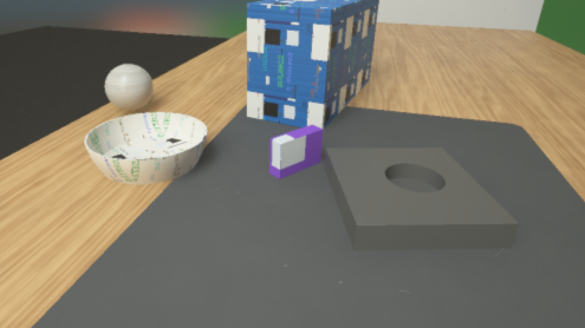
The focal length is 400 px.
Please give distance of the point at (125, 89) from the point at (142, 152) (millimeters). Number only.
125
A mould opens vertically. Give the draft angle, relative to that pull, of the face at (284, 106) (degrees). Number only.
0
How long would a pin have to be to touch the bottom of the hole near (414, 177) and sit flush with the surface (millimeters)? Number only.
15
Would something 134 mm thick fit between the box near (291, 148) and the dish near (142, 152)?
No
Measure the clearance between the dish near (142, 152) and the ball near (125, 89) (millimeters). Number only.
74
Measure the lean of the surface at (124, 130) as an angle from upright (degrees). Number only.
19
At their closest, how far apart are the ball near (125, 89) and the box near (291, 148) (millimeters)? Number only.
222
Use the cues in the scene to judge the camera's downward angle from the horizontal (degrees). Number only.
28
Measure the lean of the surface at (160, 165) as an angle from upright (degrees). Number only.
15
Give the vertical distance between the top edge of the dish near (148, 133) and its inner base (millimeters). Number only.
26
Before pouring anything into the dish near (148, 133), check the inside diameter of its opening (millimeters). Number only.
112
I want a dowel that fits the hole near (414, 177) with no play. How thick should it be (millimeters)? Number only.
49
